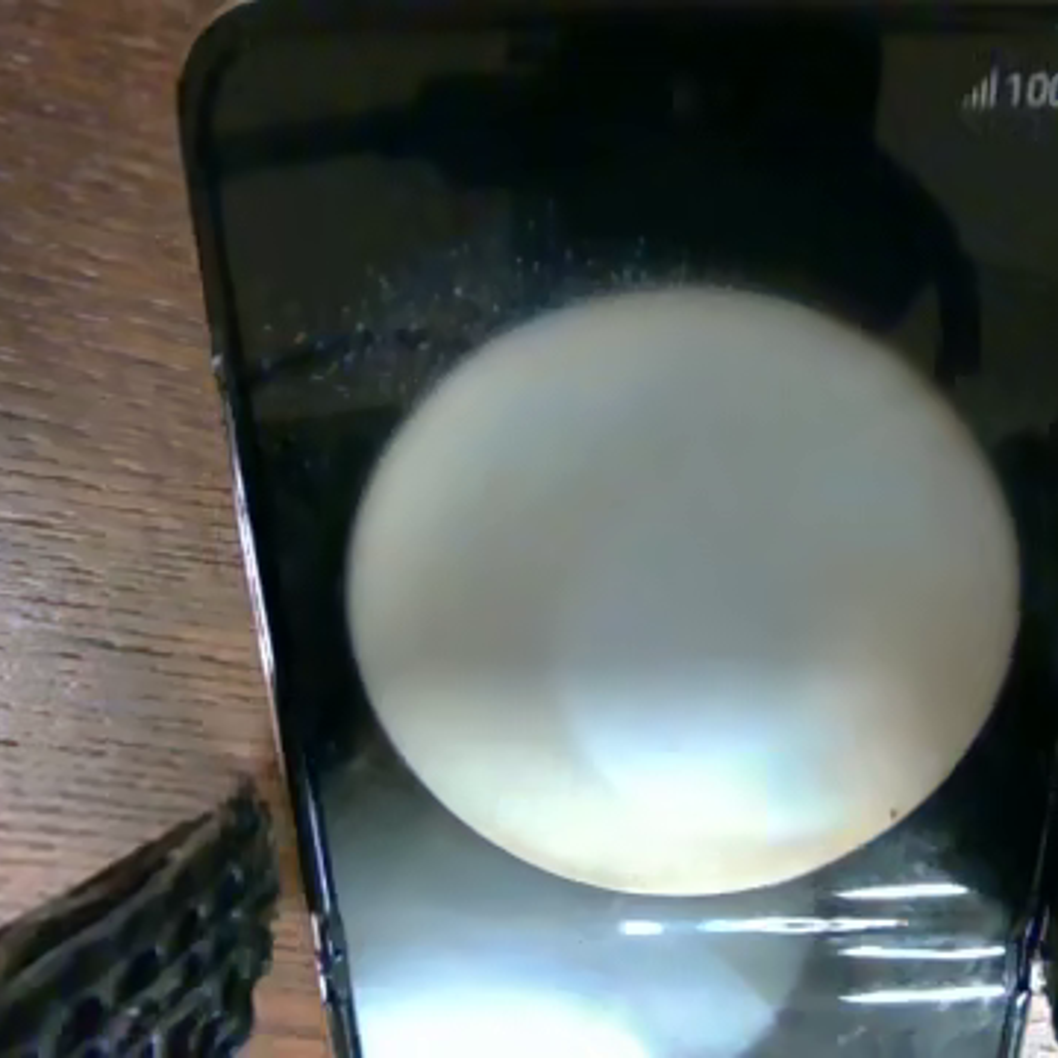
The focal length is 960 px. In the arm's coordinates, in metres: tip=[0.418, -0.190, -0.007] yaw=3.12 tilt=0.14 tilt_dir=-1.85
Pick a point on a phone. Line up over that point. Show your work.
Phone: at (674, 559)
Spot straight below the gripper: (666, 868)
Gap right in the picture ≈ 0.000 m
Gap up in the picture ≈ 0.034 m
Picture right, in the arm's axes = (cos(yaw), sin(yaw)) = (cos(3.12), sin(3.12)) = (-1.000, 0.022)
Picture up, in the arm's axes = (-sin(yaw), cos(yaw)) = (-0.022, -1.000)
Move = gap right × picture right + gap up × picture up = 0.000 × (-1.000, 0.022) + 0.034 × (-0.022, -1.000) = (-0.001, -0.034) m
New position = tip + move = (0.418, -0.190) + (-0.001, -0.034) = (0.417, -0.224) m
Distance to move = √((-0.001)² + (-0.034)²) = 0.034 m
Lined up to begin with (within 0.02 m)? 0.034 ≥ 0.02, so no
